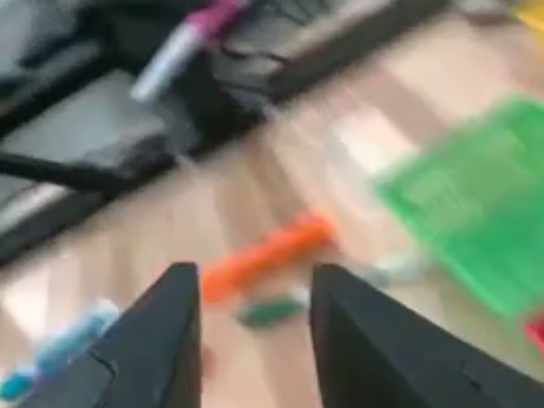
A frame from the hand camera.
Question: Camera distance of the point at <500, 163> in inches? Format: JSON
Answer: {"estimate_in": 18.2}

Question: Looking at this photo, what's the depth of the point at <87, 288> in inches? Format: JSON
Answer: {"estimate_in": 25.2}

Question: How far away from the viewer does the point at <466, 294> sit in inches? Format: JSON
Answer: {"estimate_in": 16.7}

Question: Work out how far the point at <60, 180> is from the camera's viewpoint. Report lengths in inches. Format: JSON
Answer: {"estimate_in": 28.8}

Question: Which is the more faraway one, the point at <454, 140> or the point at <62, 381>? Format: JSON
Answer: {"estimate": "point at <454, 140>"}

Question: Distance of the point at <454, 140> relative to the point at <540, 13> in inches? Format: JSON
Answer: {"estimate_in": 6.4}

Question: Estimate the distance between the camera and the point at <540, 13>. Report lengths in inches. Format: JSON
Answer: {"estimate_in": 21.3}

